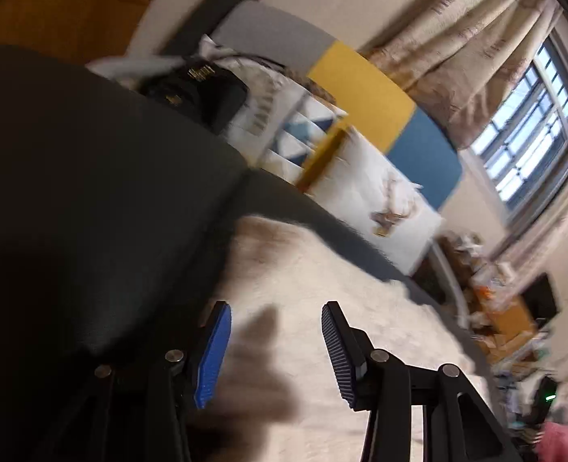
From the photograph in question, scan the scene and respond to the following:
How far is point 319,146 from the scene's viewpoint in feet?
2.582

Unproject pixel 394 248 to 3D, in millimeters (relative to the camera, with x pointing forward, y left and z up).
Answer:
(829, -392, -59)

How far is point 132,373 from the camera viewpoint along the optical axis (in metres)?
0.066

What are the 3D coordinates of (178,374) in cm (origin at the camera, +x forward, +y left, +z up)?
(7.0, 3.6, -4.9)

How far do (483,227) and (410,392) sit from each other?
1809 mm

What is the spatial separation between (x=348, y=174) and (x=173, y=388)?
76.9cm

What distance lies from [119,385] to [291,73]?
0.826 m

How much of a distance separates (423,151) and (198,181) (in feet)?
3.104

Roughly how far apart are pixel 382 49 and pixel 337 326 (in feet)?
3.715

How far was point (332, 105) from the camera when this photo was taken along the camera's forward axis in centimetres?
69.5

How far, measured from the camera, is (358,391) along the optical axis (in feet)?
0.224

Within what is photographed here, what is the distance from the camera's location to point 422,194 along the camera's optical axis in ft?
3.072

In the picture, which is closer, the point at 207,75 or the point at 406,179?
the point at 207,75

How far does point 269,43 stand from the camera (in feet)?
2.204

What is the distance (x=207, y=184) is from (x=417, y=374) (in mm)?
229

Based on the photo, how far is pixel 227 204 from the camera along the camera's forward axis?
237 mm

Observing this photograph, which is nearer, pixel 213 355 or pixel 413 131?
pixel 213 355

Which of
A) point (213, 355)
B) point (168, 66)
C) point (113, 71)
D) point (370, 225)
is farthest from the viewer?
point (370, 225)

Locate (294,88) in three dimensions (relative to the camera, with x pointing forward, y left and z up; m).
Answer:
(0.647, -0.035, 0.415)

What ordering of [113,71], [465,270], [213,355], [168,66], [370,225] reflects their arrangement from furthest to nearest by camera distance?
[465,270] > [370,225] > [168,66] > [113,71] > [213,355]

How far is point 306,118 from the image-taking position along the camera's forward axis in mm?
680

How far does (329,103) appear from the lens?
2.264 ft
